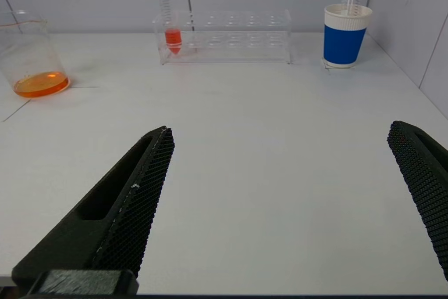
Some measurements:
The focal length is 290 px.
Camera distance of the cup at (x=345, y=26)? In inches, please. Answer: about 17.7 in
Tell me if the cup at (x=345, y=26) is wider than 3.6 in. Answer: no
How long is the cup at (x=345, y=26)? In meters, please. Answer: about 0.089 m
